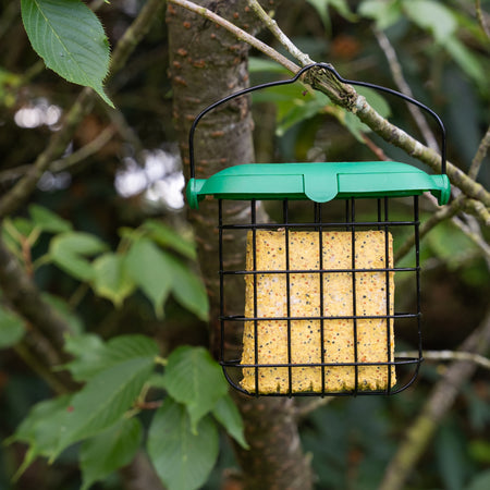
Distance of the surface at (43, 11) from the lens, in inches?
21.6 in
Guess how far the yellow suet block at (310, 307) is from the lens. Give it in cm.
62.1 cm
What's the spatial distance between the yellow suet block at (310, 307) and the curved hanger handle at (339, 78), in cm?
16.1 cm
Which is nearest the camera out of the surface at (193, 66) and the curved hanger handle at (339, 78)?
The curved hanger handle at (339, 78)
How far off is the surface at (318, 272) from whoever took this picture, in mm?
610 mm
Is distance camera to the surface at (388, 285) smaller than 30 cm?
No
